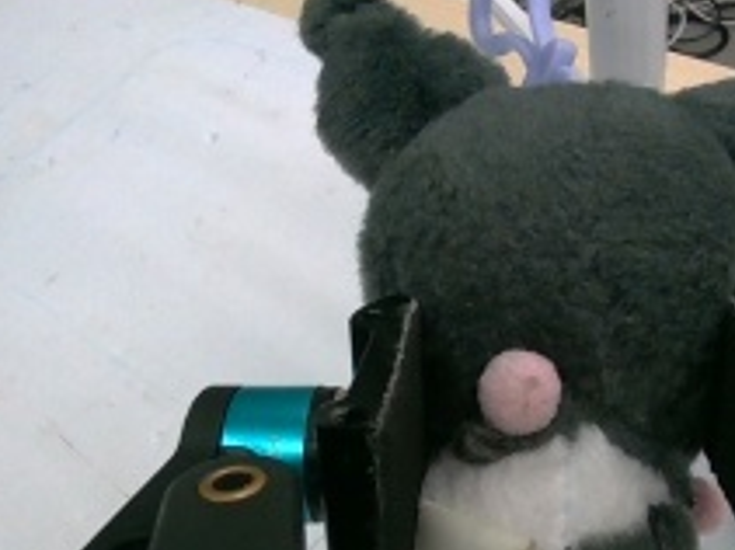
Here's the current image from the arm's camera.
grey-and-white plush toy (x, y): [573, 325]
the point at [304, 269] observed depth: 33 cm
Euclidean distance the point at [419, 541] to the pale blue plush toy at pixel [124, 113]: Not in the image
